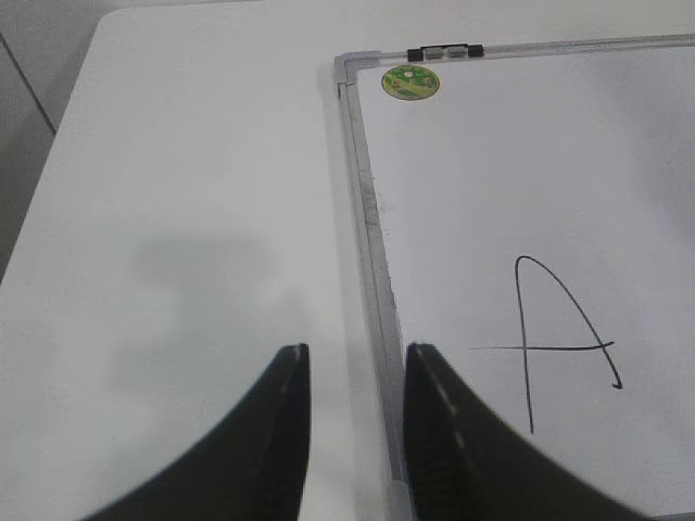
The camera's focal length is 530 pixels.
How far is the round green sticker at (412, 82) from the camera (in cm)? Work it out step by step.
Physical span ≈ 5.7 cm
Edge pixels: (381, 82), (440, 82)
Apparent span = 440 - 381 = 59 px
Depth = focal length × physical span / apparent span = 530 × 5.7 / 59 = 51.2 cm
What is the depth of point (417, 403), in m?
0.101
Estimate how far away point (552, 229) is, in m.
0.401
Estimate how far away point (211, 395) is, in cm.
32.5
